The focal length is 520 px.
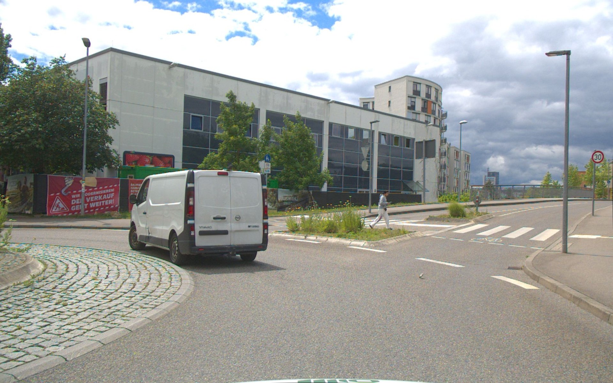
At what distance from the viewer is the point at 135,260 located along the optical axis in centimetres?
1138

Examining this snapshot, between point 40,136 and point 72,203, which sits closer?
point 40,136

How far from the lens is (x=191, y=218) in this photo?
9968 mm

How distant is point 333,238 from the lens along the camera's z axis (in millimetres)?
16380

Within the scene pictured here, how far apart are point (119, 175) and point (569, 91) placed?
25.9 m

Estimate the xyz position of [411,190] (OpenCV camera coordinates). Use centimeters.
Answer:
(1127, 17, 5834)

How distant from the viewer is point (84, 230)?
20.5m

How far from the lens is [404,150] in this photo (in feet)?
194

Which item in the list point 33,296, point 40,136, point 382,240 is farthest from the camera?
point 40,136

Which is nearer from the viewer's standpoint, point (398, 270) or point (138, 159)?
point (398, 270)

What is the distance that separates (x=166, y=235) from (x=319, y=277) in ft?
12.7

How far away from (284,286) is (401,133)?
169 feet

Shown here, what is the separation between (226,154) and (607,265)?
25252 millimetres

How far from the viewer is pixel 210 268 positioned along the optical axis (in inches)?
410

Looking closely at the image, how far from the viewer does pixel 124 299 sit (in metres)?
6.88

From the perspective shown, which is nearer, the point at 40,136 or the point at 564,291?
the point at 564,291

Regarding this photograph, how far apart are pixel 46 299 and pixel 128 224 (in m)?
16.2

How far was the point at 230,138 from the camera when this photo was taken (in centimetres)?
3165

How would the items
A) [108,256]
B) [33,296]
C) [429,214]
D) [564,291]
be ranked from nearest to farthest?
[33,296]
[564,291]
[108,256]
[429,214]

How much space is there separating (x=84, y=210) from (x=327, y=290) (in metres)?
20.6

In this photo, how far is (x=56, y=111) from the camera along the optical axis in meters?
25.0

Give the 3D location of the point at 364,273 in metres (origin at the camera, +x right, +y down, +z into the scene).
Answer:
(1.03, 1.58, 10.01)

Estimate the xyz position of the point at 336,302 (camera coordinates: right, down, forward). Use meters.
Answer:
(0.34, 1.53, 7.28)
